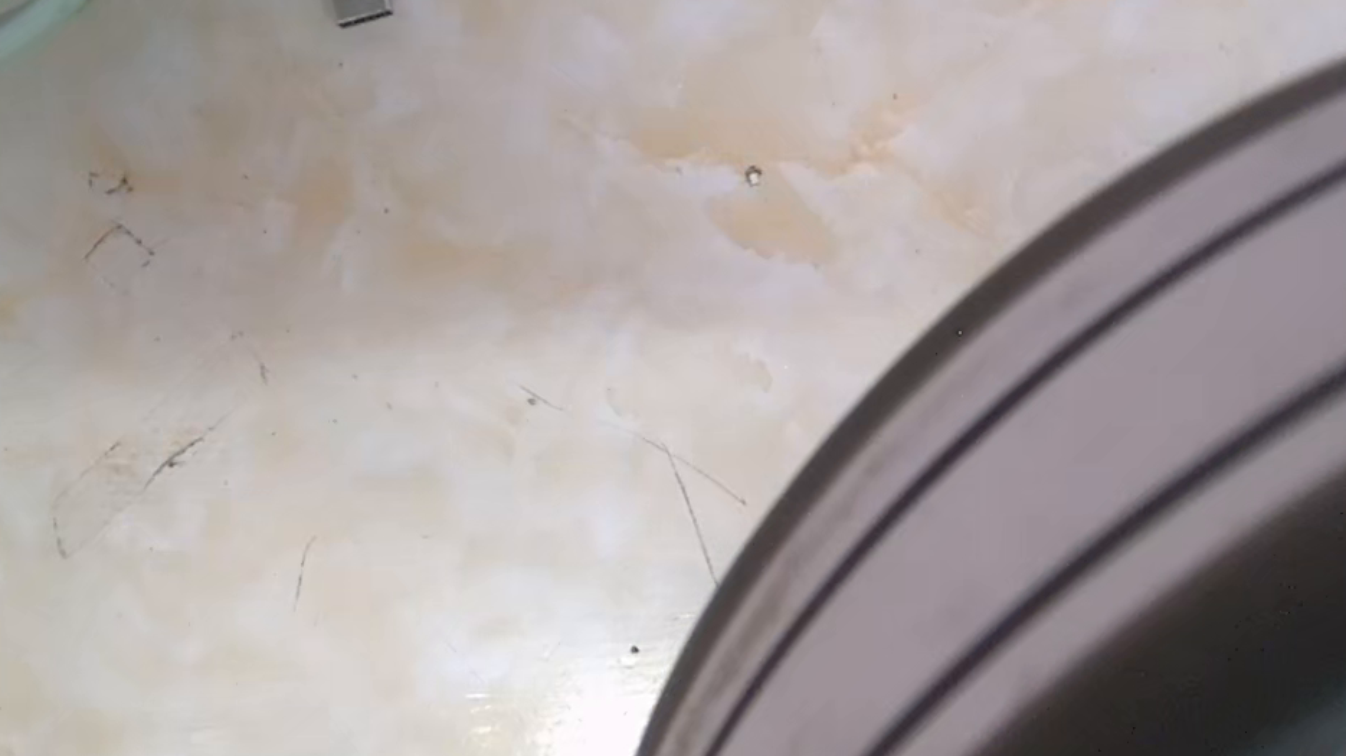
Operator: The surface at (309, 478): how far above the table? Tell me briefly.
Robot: Its height is 0 inches.
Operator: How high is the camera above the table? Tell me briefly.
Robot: The camera is at 9 inches.
